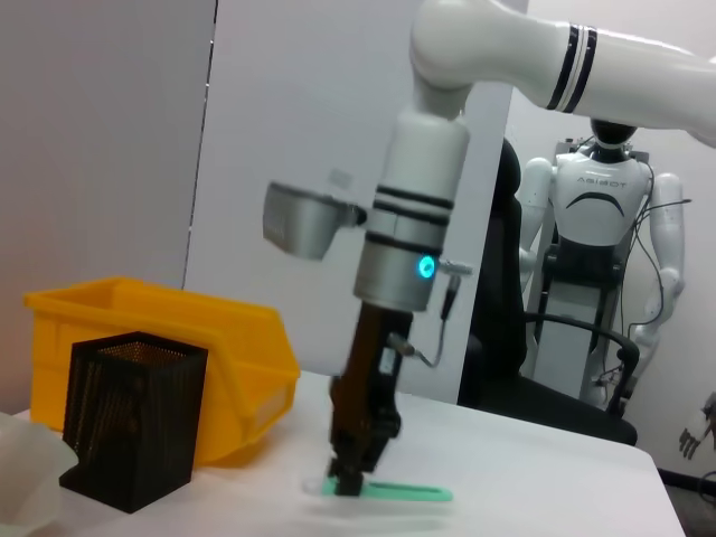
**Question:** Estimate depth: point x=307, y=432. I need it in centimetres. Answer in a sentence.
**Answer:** From the lens, point x=307, y=432 is about 68.8 centimetres away.

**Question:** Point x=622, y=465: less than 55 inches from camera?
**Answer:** Yes.

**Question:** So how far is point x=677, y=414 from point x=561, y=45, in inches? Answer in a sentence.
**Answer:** The vector from point x=677, y=414 to point x=561, y=45 has a length of 103.0 inches.

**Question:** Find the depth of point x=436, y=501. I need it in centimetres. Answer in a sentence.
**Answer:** Relative to the camera, point x=436, y=501 sits at a depth of 57.5 centimetres.

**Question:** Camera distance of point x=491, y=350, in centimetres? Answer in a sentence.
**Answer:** Point x=491, y=350 has a depth from the camera of 199.8 centimetres.

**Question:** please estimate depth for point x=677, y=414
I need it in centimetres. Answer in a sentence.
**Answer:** From the lens, point x=677, y=414 is about 269.4 centimetres away.

